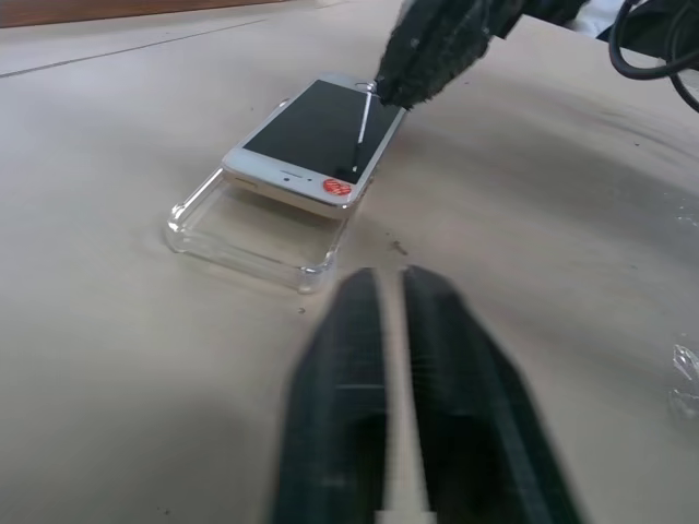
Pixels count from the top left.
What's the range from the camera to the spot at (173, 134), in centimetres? 17.4 cm
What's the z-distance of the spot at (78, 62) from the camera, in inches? 8.0 in
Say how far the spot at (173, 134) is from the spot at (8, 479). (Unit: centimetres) 13.3 cm
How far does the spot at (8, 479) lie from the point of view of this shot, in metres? 0.079 m
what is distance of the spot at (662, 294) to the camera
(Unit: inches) 6.8 in
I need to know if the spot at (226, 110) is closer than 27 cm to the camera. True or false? true
